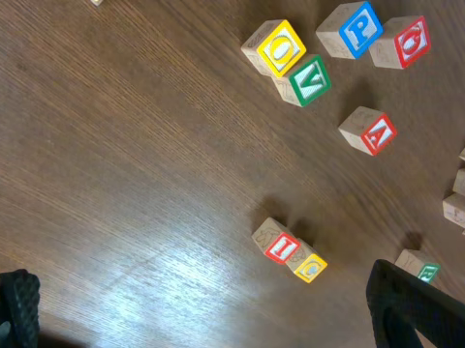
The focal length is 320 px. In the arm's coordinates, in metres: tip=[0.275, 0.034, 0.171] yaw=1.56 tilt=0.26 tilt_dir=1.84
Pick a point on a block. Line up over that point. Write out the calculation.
Block: at (368, 130)
Going straight down, the gripper lands at: (138, 133)
Offset right in the image: about 0.200 m
Offset up in the image: about 0.001 m
Image right, in the arm's axes = (cos(yaw), sin(yaw)) = (cos(1.56), sin(1.56)) = (0.011, 1.000)
Image up, in the arm's axes = (-sin(yaw), cos(yaw)) = (-1.000, 0.011)
Move = offset right * image right + offset up * image up = 0.200 * (0.011, 1.000) + 0.001 * (-1.000, 0.011) = (0.001, 0.200) m
Goal = tip + move = (0.275, 0.034) + (0.001, 0.200) = (0.276, 0.234) m
Distance to move = sqrt(0.001^2 + 0.200^2) = 0.200 m
Lined up already (within 0.02 m)? 0.200 >= 0.02, so no
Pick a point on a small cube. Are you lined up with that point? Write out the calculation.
Small cube: at (351, 29)
Going straight down, the gripper lands at: (138, 133)
Offset right in the image: about 0.161 m
Offset up in the image: about 0.082 m
Image right, in the arm's axes = (cos(yaw), sin(yaw)) = (cos(1.56), sin(1.56)) = (0.011, 1.000)
Image up, in the arm's axes = (-sin(yaw), cos(yaw)) = (-1.000, 0.011)
Move = offset right * image right + offset up * image up = 0.161 * (0.011, 1.000) + 0.082 * (-1.000, 0.011) = (-0.080, 0.162) m
Goal = tip + move = (0.275, 0.034) + (-0.080, 0.162) = (0.195, 0.196) m
Distance to move = sqrt((-0.080)^2 + 0.162^2) = 0.181 m
Lined up (within 0.02 m)? 0.181 >= 0.02, so no
